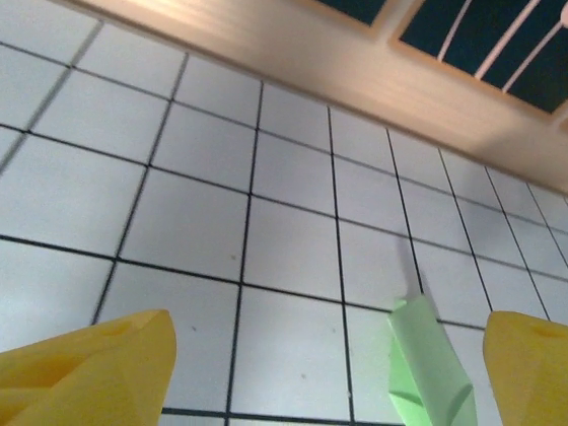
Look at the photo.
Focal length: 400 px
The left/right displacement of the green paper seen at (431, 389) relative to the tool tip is 10 cm to the right.
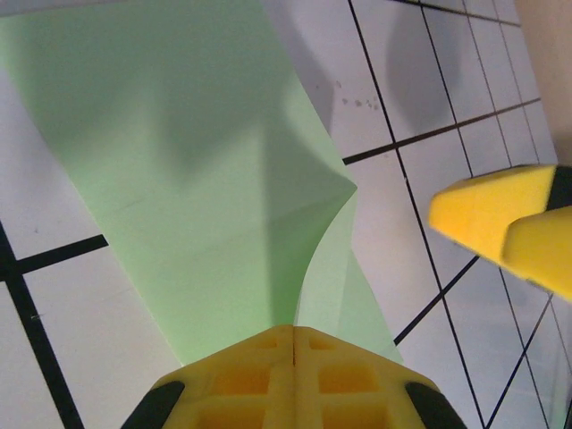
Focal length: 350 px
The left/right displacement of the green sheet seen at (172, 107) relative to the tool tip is 4 cm to the left.
